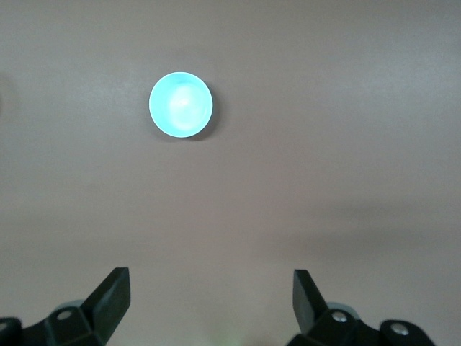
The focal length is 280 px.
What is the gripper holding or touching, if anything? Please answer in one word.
Nothing
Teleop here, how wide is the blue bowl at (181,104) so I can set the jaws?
It measures about 123mm.
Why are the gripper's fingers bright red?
The gripper's fingers are black, not red.
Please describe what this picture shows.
A round, light cyan object sits on a plain greyish surface, with two black gripper fingers visible along the bottom edge.
